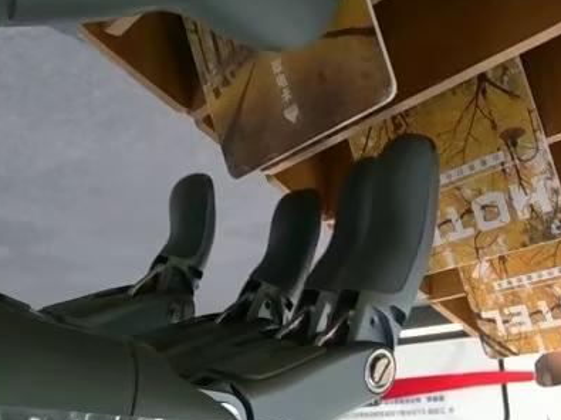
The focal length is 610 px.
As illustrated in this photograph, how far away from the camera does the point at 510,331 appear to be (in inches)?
7.60

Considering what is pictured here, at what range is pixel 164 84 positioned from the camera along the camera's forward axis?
0.539ft

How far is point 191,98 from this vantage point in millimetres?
169

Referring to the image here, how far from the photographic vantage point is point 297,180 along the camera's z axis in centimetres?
18.8

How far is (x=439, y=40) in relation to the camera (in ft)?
0.463
